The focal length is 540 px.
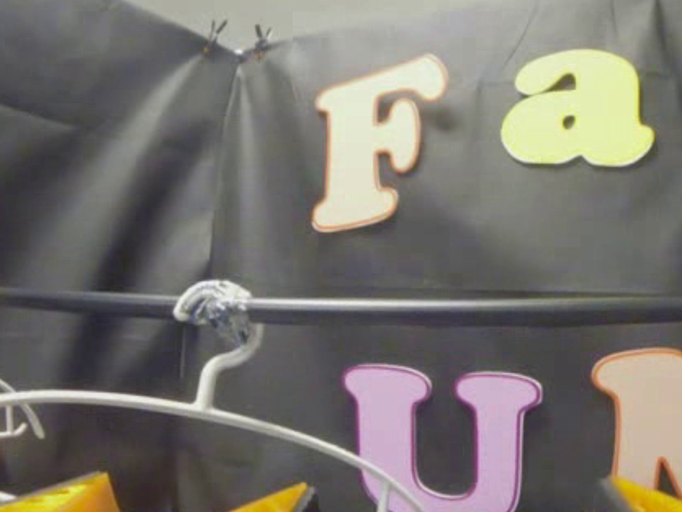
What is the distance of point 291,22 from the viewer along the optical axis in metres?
1.19

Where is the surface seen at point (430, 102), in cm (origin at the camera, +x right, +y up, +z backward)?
(14.8, 30.6, -86.4)

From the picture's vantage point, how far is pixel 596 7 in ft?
2.54

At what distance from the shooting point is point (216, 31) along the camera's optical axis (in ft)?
3.78

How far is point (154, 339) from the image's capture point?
87.0cm

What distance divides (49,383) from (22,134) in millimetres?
444

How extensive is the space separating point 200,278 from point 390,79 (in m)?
0.55

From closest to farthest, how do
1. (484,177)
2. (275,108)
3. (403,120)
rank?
(484,177) → (403,120) → (275,108)

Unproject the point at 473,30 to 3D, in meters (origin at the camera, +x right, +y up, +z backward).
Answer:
(0.230, 0.491, -0.881)

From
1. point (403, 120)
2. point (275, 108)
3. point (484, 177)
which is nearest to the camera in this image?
point (484, 177)

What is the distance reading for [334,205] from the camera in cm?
88.7

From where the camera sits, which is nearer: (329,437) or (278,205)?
(329,437)

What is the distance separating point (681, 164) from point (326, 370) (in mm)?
649

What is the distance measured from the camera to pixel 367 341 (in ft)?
2.58

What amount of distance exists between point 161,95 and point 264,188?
322 millimetres

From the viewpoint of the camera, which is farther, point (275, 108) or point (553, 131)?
point (275, 108)

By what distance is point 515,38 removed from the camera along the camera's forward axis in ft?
2.72

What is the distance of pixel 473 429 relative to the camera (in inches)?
26.20

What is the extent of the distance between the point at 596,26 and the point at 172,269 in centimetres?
90.0

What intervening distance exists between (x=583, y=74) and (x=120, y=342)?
913 mm

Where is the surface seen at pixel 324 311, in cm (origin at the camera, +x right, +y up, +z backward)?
(-1.0, -3.8, -31.5)

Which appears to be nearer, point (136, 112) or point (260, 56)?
point (136, 112)

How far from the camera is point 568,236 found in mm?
670
